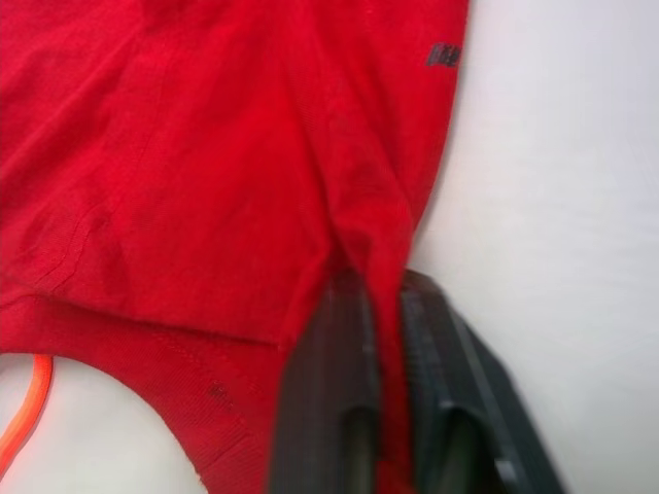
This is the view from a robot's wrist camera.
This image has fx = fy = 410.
Please tell me the depth of the spot at pixel (x=348, y=132) as seen from the camera. No need to be exact.
About 10 cm
What's the camera's distance to the spot at pixel (x=325, y=188)? No need to be exact.
About 10 cm
How far is the spot at pixel (x=290, y=198) from me, looking through this camera? No need to be exact.
About 10 cm
Along the viewing direction, how far away is the spot at pixel (x=258, y=314)? No need to be exact.
About 10 cm
How far away does the spot at pixel (x=249, y=452) sit from the point where this was shot? No need to be exact.
About 9 cm
Let me check the distance from the spot at pixel (x=299, y=54) to the spot at pixel (x=484, y=152). No need to be exact.
About 6 cm
